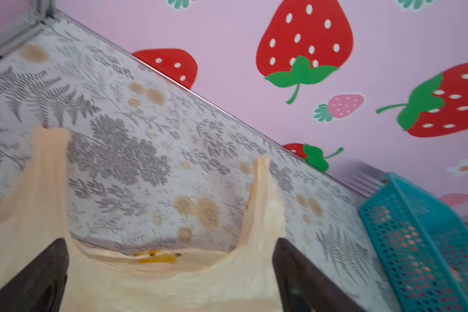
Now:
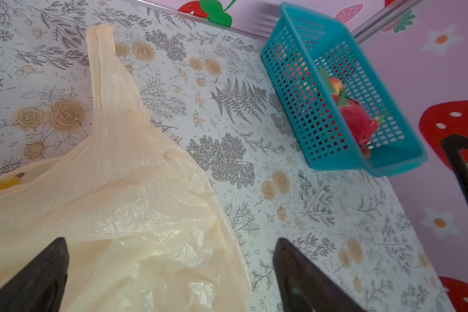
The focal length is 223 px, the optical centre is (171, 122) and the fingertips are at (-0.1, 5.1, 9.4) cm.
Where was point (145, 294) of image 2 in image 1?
out of view
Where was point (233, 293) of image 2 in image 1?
out of view
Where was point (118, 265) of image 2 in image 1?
out of view
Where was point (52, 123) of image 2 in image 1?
[198, 215]
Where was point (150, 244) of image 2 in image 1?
out of view
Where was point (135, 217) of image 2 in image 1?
out of view
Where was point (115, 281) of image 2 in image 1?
out of view
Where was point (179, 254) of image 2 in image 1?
out of view
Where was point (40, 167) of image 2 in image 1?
[191, 254]
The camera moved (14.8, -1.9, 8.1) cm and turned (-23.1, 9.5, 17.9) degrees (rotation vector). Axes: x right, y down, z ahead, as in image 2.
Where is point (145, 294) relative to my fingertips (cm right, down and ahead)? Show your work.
Match in image 1: out of view, so can't triangulate
Depth by eye ≈ 24.4 cm
Right of the camera ≈ -2.8 cm
Down from the camera ≈ 17.6 cm
From the fingertips = (right, down, depth) - fingertips = (-2.8, 17.6, 24.4) - (-0.1, 5.1, 9.4) = (-2.7, 12.5, 15.0) cm
Would the fingertips close on that exact spot? no
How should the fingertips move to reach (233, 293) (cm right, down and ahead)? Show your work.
Match in image 1: out of view, so can't triangulate
Depth by eye ≈ 25.8 cm
Right of the camera ≈ 7.2 cm
Down from the camera ≈ 18.5 cm
From the fingertips = (right, down, depth) - fingertips = (7.2, 18.5, 25.8) - (-0.1, 5.1, 9.4) = (7.3, 13.4, 16.4) cm
Would the fingertips close on that exact spot? no
